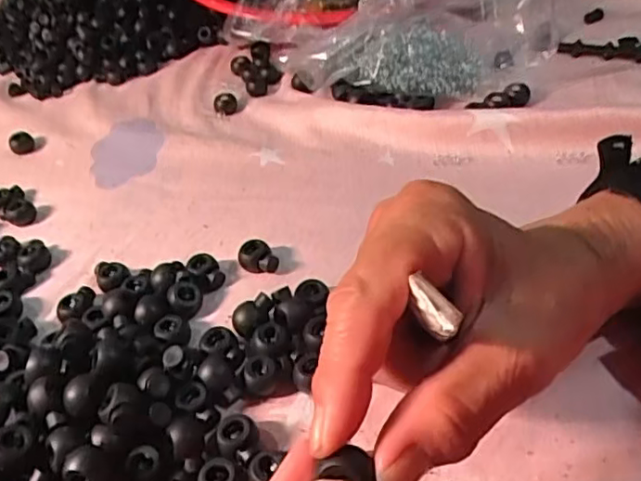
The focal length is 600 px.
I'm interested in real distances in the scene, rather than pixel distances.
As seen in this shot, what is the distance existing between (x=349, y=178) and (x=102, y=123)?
0.689 ft

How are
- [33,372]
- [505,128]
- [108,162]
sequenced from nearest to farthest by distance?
[33,372] → [505,128] → [108,162]

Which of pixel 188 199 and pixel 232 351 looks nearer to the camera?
pixel 232 351

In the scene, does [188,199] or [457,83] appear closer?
[188,199]

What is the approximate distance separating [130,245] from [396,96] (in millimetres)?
206

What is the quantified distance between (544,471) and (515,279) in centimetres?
8.6

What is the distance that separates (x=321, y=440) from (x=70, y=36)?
19.86 inches

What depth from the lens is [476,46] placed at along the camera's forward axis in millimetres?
437

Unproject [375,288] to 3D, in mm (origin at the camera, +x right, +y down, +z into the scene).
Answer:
(16, 14, 176)

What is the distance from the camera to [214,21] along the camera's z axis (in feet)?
1.780

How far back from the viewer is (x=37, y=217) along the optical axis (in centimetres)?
38.1

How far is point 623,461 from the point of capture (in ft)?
0.759

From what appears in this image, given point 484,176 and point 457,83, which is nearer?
point 484,176

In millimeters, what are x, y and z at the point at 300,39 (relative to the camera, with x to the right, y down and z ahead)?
(-16, -153, 457)

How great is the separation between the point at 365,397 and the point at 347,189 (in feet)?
0.688

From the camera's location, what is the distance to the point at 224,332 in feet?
0.917

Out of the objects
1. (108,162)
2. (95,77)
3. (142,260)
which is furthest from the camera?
(95,77)

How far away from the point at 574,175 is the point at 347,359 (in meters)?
0.254

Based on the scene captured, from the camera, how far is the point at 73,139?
0.445m

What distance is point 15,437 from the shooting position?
233 millimetres

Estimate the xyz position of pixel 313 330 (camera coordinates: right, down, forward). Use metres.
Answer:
(-0.004, 0.042, 0.280)

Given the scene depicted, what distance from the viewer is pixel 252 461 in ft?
0.763

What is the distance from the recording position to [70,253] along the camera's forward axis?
1.149ft
